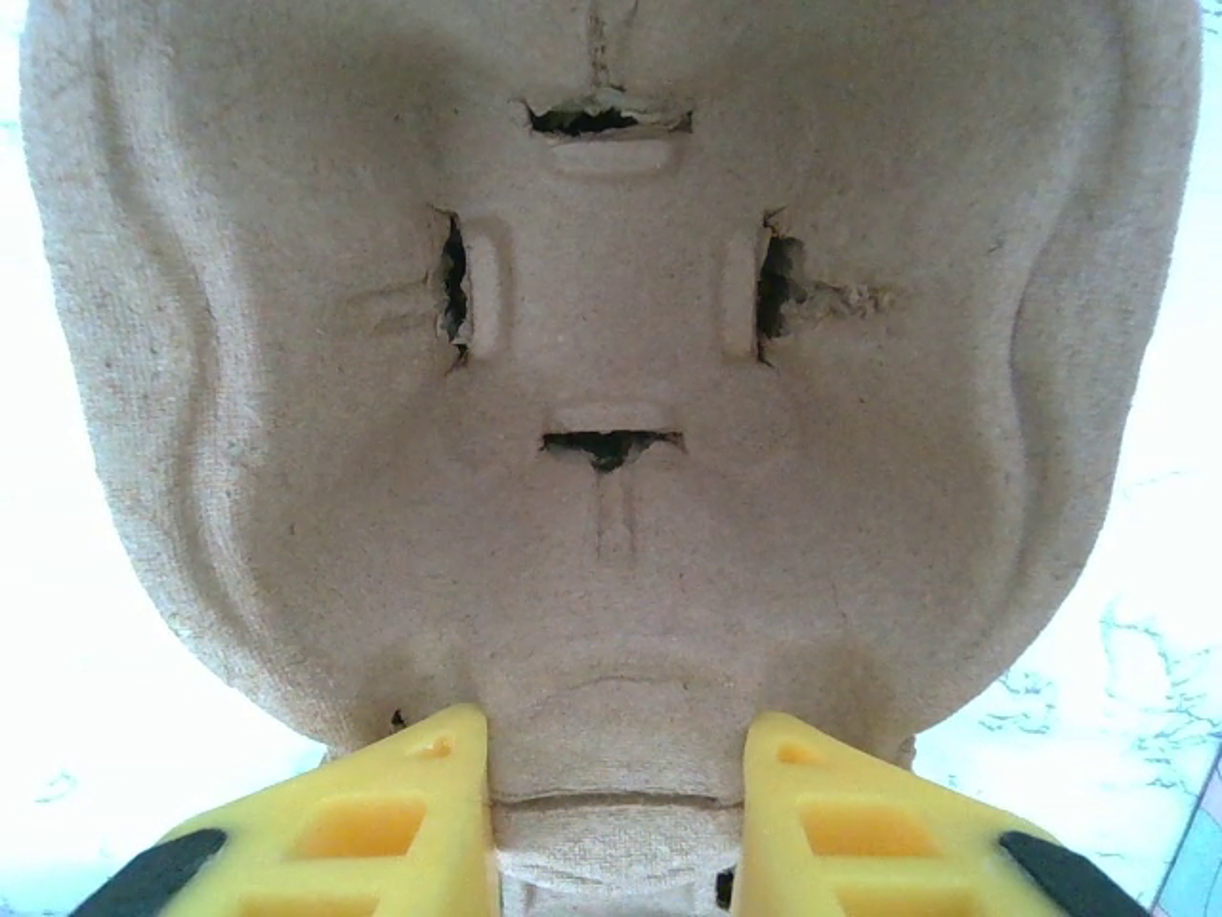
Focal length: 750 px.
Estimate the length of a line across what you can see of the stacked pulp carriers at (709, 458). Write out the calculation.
Physical size ≈ 10.3 cm
Endpoints: (96, 458), (1116, 458)
Apparent size = 1116 - 96 = 1020 px
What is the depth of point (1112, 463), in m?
0.08
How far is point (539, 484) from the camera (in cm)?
11.2
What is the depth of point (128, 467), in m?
0.07
